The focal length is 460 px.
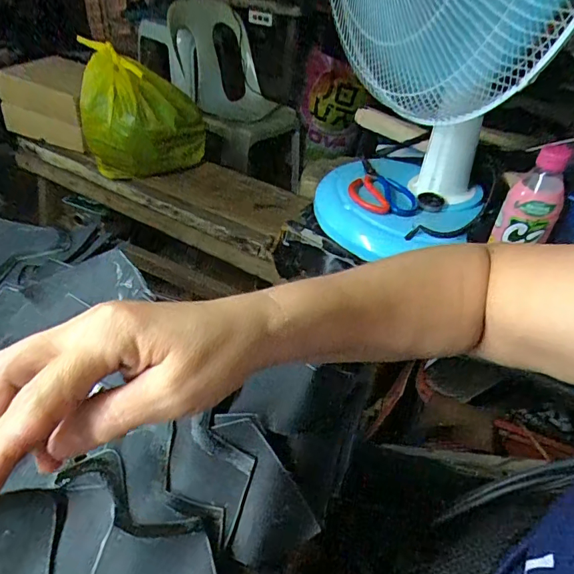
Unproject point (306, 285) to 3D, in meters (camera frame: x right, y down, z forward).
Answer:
(0.011, -0.001, 0.265)

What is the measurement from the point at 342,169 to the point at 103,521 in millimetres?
682

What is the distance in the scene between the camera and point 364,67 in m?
0.61

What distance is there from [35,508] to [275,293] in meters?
0.14

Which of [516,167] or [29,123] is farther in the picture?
[29,123]

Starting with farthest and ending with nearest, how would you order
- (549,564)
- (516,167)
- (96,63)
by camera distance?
(96,63)
(516,167)
(549,564)

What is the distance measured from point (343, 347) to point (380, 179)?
0.52m

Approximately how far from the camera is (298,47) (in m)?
2.02

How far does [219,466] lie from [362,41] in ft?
1.70

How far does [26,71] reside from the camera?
127.2cm

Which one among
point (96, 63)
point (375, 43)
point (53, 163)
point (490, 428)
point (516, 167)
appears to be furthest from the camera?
point (53, 163)

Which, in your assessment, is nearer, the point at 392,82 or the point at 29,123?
the point at 392,82

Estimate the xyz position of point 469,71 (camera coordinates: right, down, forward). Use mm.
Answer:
(177, -209, 443)

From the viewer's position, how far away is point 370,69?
0.60 metres

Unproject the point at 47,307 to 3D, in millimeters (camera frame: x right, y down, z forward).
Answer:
(-184, 16, 350)

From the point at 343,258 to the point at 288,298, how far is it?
17.41 inches

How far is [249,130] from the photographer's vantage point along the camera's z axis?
6.368 feet

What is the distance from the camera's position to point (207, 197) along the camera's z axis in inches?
43.94

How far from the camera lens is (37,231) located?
47.3 centimetres

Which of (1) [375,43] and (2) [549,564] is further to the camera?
(1) [375,43]

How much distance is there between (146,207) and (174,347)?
1024 mm

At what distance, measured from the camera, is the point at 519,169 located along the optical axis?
2.403 ft

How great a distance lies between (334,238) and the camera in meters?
0.68
